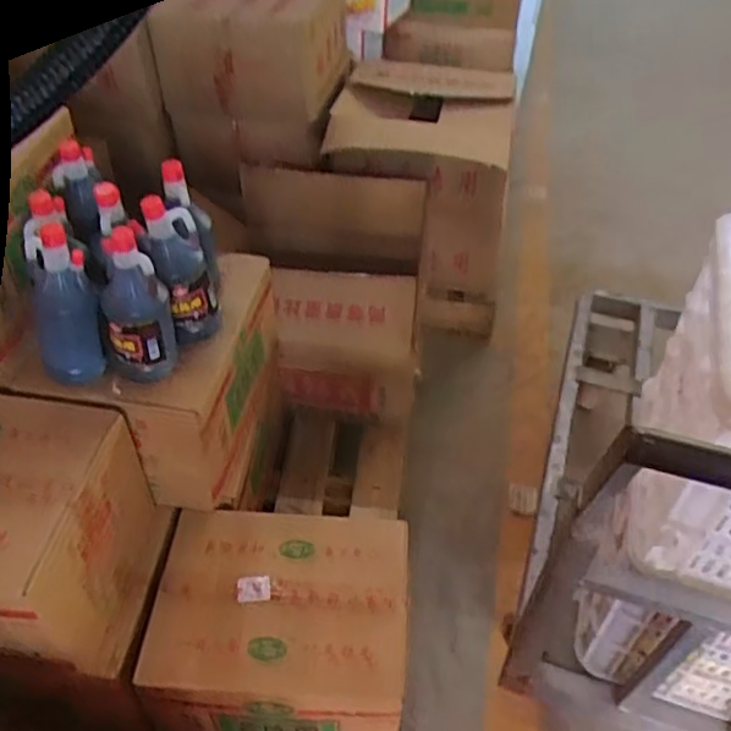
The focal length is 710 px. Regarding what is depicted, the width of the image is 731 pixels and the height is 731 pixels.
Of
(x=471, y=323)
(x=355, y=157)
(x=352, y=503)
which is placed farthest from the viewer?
(x=471, y=323)

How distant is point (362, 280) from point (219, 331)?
1.491 ft

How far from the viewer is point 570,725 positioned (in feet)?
3.80

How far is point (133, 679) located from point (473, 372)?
44.35 inches

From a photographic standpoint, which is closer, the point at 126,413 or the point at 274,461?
the point at 126,413

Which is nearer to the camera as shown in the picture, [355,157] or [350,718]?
[350,718]

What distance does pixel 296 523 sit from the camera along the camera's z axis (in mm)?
1079

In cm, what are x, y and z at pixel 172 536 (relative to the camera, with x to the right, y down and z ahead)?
(-28.8, 25.5, 106.9)

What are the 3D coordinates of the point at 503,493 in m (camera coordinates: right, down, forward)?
(0.295, 0.274, 1.532)

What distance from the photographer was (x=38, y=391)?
1018 millimetres

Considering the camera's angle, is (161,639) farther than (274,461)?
No

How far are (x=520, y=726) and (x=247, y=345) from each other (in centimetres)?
75.9

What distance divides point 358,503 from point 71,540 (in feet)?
2.05

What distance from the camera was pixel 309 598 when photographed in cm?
100.4

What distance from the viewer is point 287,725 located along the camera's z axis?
0.97 m

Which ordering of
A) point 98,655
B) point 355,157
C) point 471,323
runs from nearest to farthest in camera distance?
point 98,655
point 355,157
point 471,323

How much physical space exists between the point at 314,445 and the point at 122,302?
1.953 ft

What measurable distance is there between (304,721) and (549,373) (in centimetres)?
97.6

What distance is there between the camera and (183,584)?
1.02m

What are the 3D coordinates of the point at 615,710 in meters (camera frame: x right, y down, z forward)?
(0.347, 0.480, 0.992)

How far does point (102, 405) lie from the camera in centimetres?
98.1

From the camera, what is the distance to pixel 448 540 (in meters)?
1.41

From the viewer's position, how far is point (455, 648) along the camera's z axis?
1.29 meters
